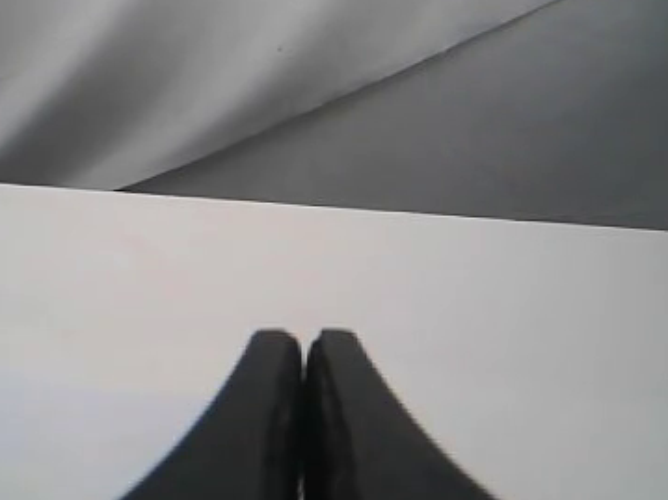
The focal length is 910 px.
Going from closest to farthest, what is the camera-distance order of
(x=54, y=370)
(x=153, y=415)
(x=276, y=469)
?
(x=276, y=469)
(x=153, y=415)
(x=54, y=370)

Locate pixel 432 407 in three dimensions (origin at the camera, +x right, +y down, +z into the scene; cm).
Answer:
(5.2, 8.3, 49.4)

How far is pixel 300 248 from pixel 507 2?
0.370 metres

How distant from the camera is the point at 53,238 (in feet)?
2.371

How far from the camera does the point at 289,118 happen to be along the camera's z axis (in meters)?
1.017

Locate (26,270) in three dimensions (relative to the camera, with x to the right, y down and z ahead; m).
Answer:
(-0.227, 0.015, 0.672)

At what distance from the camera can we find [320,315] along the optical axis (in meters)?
0.589

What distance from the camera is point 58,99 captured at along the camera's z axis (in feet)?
3.519

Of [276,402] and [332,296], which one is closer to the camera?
[276,402]

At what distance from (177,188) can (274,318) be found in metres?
0.559

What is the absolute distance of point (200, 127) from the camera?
1054 mm

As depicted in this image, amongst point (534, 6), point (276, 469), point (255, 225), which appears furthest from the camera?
point (534, 6)

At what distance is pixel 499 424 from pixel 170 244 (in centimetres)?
31.8

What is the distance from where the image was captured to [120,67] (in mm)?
1043

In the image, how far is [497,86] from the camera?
0.934 metres

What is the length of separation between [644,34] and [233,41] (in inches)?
16.60

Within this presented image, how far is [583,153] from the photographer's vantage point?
36.96 inches

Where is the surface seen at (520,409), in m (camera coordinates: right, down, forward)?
(0.096, 0.082, 0.489)

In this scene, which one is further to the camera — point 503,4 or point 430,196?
point 430,196

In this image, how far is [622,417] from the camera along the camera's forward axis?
1.572 feet

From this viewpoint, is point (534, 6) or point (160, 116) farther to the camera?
point (160, 116)

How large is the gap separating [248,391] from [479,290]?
516mm

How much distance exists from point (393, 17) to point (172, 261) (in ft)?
1.311
